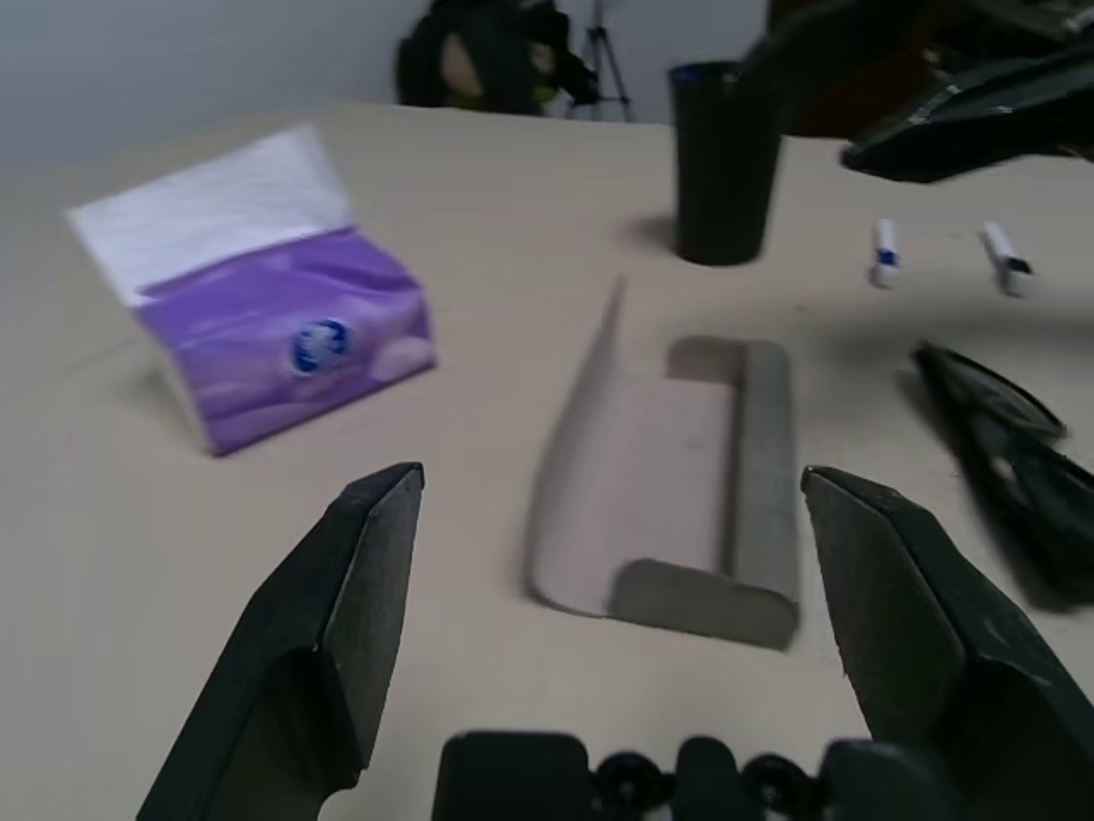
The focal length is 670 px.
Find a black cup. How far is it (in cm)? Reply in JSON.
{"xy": [727, 127], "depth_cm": 38.7}
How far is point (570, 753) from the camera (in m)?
0.062
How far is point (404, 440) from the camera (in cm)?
30.4
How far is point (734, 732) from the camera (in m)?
0.182
